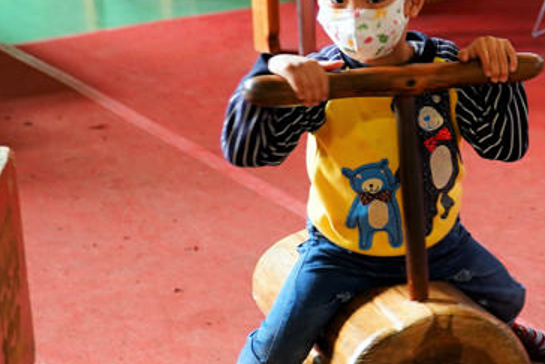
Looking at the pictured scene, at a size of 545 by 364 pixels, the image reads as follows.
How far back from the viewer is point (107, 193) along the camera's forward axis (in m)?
3.40

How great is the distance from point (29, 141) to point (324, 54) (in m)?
1.86

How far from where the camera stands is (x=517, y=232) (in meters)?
3.04

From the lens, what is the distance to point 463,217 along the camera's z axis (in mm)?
3143

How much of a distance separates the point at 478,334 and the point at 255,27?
2.95 m

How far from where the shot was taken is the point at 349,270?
2.04 meters

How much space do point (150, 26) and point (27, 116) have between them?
1095mm

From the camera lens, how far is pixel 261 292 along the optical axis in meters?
2.27

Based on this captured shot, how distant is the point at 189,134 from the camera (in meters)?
3.84

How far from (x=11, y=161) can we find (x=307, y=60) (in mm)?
412

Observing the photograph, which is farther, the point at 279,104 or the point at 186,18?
the point at 186,18

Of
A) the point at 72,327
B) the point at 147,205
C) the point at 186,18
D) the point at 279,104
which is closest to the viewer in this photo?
the point at 279,104

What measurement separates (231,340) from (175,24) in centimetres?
264

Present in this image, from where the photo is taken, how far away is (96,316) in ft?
8.98

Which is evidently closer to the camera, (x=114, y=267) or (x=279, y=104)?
(x=279, y=104)

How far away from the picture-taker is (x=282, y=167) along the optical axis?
3496mm

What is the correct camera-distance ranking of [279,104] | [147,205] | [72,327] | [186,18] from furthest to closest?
[186,18], [147,205], [72,327], [279,104]

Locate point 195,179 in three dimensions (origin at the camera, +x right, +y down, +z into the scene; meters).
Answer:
(-0.19, -0.01, 3.47)

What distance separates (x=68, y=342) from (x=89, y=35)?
8.16 ft

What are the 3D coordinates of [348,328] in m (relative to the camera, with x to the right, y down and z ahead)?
(0.11, 0.20, 1.96)

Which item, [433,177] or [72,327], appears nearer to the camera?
[433,177]

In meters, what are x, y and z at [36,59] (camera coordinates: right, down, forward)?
(-0.77, -0.40, 4.68)

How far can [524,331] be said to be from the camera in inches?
94.1
